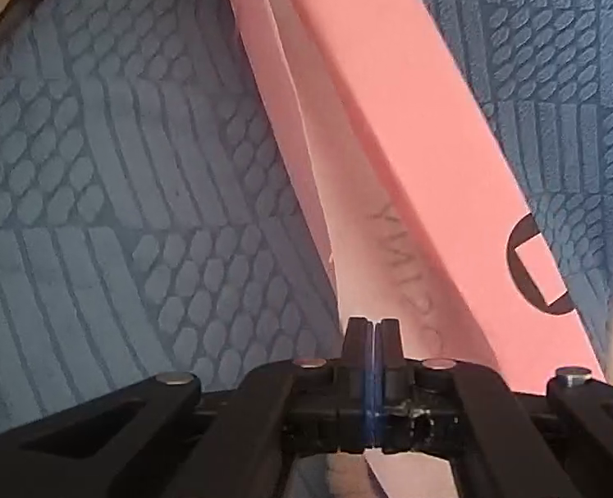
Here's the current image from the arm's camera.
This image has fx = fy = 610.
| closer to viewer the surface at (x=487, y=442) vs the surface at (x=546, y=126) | The surface at (x=487, y=442). |
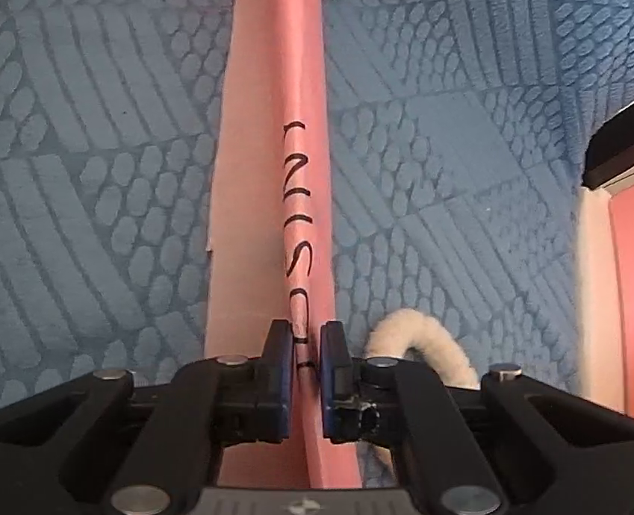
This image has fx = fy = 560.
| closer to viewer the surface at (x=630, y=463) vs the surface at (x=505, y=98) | The surface at (x=630, y=463). |
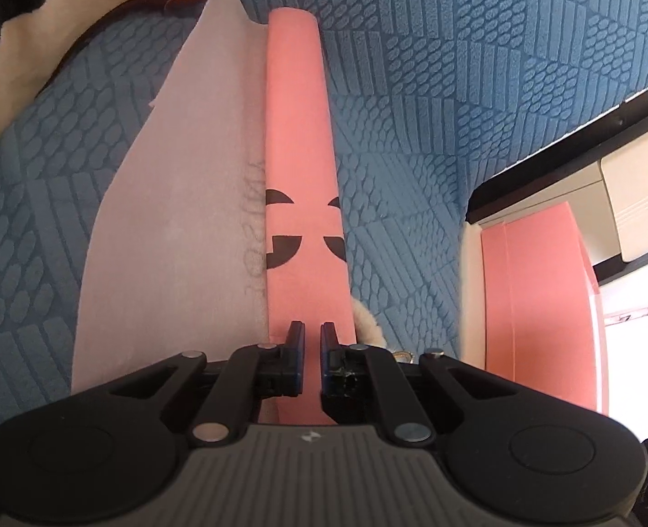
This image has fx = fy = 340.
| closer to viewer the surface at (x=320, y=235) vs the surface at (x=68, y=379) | The surface at (x=68, y=379). |
